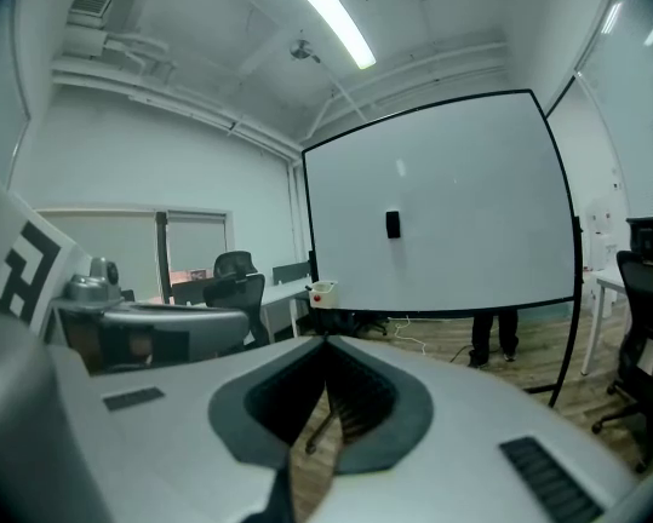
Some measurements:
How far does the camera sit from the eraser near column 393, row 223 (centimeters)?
70.8 centimeters
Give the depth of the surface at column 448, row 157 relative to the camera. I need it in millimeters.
581 millimeters
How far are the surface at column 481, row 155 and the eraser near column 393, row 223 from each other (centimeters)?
45.5 centimeters
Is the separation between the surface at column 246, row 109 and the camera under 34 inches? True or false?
false
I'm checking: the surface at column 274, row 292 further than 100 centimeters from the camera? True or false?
true
